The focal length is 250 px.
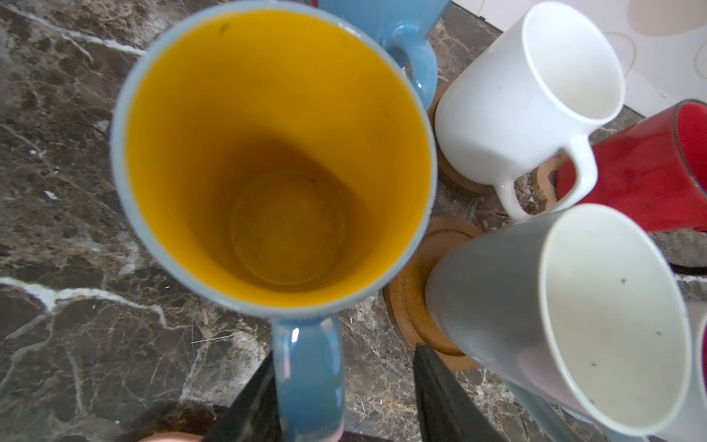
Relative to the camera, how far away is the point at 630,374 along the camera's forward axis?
0.362 feet

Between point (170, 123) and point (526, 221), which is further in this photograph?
point (526, 221)

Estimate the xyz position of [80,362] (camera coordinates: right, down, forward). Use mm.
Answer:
(-151, 74, 138)

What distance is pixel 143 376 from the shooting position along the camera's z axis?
144 millimetres

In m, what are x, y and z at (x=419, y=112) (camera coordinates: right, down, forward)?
(0.021, -0.031, 0.075)

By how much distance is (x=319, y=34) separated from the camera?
0.07 metres

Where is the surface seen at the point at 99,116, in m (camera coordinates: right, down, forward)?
(-0.168, -0.066, 0.166)

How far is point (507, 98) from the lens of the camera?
15.4cm

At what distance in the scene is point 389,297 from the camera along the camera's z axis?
7.16 inches

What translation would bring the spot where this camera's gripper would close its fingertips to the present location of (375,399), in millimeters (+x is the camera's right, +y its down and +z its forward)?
(18, 65, 79)

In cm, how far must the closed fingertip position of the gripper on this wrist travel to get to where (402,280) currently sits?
10.0

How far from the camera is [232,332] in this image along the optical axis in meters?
0.16

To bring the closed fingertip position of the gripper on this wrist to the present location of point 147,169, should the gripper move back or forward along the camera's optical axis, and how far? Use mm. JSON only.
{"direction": "back", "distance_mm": 32}

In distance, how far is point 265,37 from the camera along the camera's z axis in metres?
0.07

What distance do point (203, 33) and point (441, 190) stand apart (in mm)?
199

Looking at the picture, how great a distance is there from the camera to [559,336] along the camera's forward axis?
140mm

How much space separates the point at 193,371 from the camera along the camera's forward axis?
15.0 centimetres

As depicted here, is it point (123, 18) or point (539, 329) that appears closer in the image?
point (539, 329)

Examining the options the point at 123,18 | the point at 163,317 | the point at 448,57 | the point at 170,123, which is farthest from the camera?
the point at 448,57

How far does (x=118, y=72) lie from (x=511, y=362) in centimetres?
29.0

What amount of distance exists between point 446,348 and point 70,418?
0.23 metres

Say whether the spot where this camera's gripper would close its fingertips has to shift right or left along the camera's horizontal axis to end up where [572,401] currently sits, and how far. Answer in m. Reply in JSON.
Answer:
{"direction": "right", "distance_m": 0.081}

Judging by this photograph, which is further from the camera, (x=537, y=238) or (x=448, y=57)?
(x=448, y=57)

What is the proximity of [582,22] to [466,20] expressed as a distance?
0.498 feet

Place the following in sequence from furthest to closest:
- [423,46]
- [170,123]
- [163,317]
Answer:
[163,317] → [423,46] → [170,123]

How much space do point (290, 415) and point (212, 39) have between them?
9.6cm

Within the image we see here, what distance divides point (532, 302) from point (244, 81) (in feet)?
0.42
